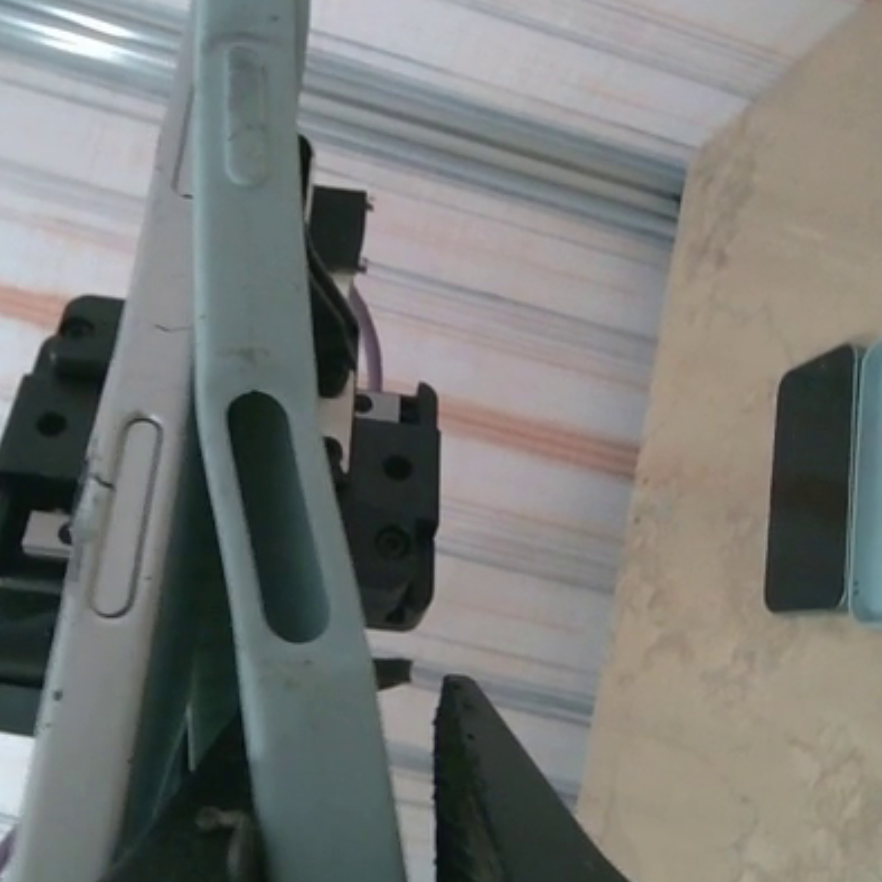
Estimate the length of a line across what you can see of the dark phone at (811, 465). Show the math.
Actual size ≈ 14.4 cm
Edge pixels: (803, 609), (818, 356)
Size in pixels = √((818 − 803)² + (609 − 356)²) = 253 px
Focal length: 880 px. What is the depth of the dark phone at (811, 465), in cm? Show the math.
Depth = focal length × actual size ÷ size in pixels = 880 × 14.4 ÷ 253 = 50.1 cm
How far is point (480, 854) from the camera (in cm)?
7.1
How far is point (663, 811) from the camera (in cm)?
56.5
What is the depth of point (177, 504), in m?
0.090
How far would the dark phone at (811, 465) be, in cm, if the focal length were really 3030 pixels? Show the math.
Depth = focal length × actual size ÷ size in pixels = 3030 × 14.4 ÷ 253 = 172.5 cm
